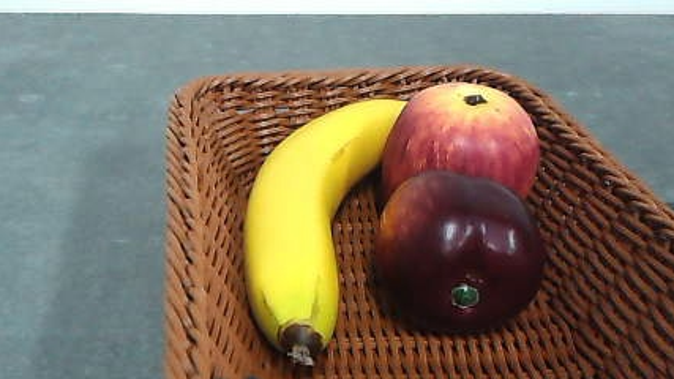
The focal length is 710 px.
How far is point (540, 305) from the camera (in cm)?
31.2
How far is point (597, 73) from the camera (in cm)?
57.2
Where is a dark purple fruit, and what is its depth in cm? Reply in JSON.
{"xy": [456, 248], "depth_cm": 27.0}
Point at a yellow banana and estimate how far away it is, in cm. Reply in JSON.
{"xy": [300, 229], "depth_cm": 29.3}
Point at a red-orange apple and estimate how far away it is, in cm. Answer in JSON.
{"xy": [461, 138], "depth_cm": 31.6}
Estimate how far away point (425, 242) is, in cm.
27.4
